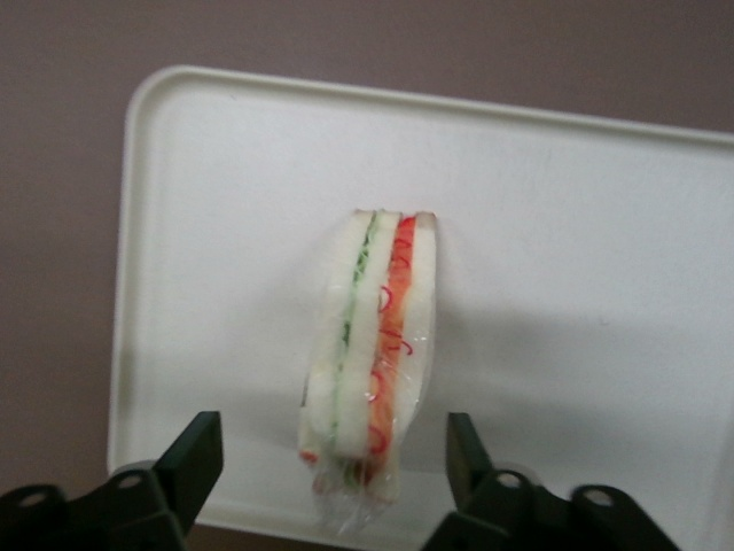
Compared with 100 millimetres, is the bread wider? Return a boolean. false
Left or right: which way does the bread travel to reach the tray near 574,230 in this shot? right
With respect to the picture, does the bread head down or up to reach the tray near 574,230? up
